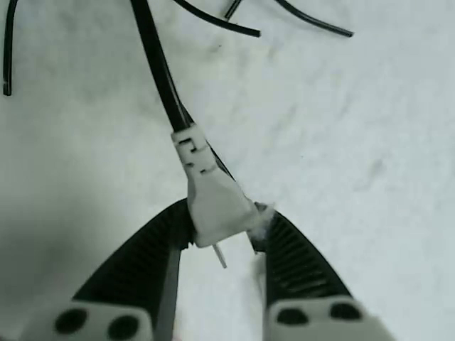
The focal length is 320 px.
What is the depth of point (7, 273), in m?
0.201
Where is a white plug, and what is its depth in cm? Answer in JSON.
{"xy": [222, 212], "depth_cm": 11.8}
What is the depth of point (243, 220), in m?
0.118
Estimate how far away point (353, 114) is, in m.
0.213
